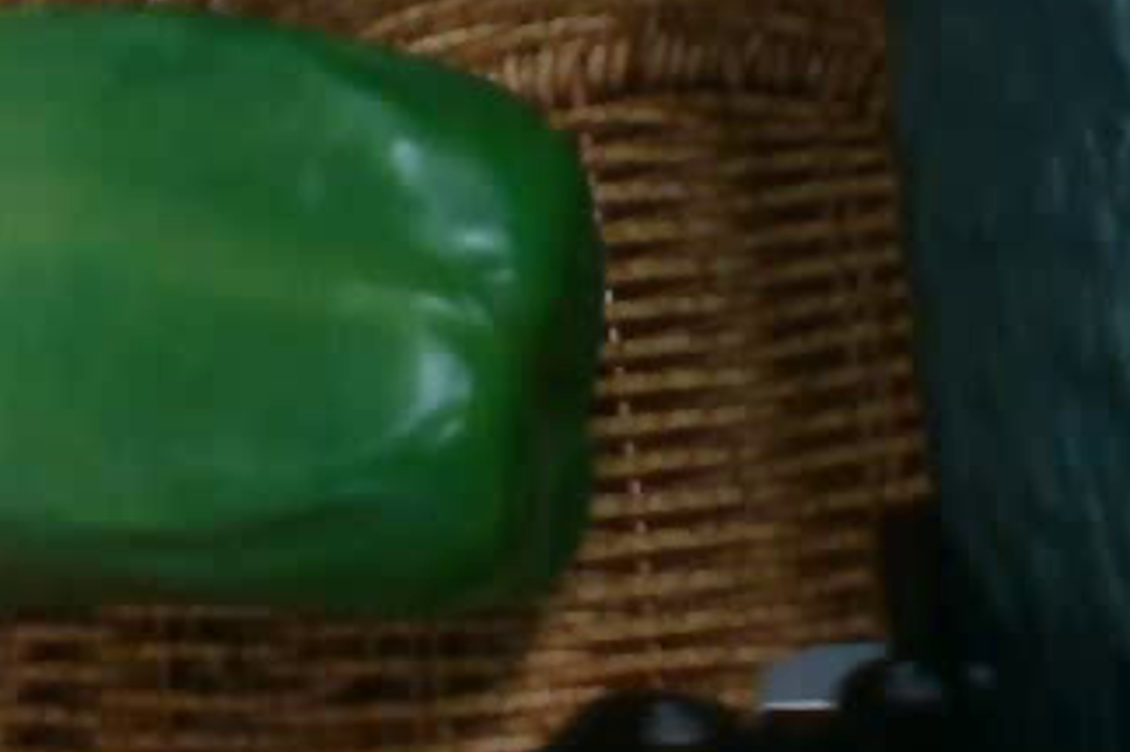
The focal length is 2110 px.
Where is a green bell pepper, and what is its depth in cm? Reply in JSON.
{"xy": [194, 313], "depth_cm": 21.7}
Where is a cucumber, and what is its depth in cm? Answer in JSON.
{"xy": [1110, 99], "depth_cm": 14.6}
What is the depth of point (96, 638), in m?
0.277
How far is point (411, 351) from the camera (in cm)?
21.5
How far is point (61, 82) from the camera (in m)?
0.225
